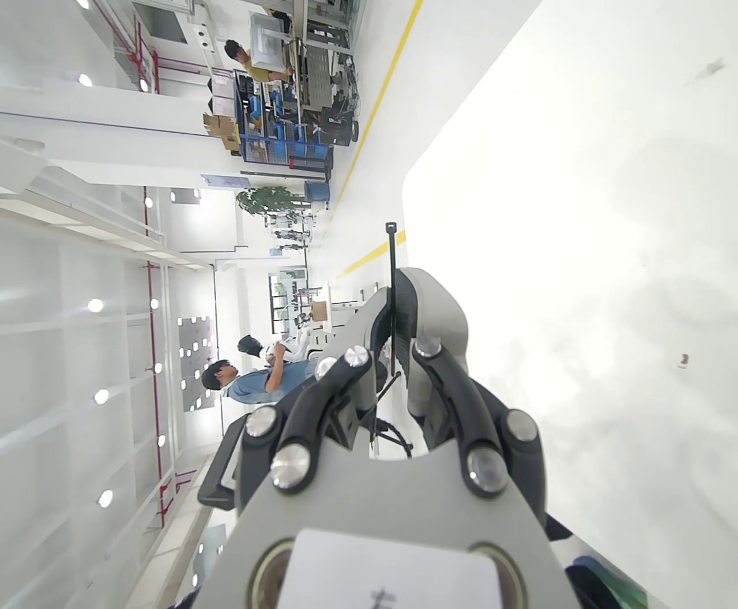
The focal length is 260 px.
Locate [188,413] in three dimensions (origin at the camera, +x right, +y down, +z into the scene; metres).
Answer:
(-4.477, 2.838, 5.689)

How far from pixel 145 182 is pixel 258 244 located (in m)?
2.392

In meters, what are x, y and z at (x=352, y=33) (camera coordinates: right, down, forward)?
(-0.473, -3.062, 3.140)

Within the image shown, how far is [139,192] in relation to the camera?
5.530 meters

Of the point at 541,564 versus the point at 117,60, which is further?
the point at 117,60

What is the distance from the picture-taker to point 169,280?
5.962 m

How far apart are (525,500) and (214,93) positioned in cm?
561.0

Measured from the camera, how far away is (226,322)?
6186 mm

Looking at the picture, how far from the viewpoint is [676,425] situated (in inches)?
7.86

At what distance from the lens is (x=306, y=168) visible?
4.738m

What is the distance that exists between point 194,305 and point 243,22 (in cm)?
553.3

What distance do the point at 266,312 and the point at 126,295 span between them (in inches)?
99.61

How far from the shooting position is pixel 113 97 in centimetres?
374.6

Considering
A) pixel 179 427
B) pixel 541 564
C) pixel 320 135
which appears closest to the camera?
pixel 541 564

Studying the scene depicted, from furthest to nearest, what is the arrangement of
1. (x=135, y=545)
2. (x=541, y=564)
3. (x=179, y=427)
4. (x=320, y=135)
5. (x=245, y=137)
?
(x=179, y=427) → (x=135, y=545) → (x=245, y=137) → (x=320, y=135) → (x=541, y=564)

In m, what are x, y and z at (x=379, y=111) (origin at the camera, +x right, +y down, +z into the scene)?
(-0.118, -1.756, 2.599)

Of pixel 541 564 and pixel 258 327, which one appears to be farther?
pixel 258 327

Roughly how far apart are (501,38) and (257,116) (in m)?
4.195

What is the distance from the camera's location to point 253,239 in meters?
6.354

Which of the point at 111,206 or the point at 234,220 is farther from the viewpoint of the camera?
the point at 234,220

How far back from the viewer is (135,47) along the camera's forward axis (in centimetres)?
491.7

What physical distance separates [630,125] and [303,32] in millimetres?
4114

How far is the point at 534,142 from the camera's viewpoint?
0.301 metres
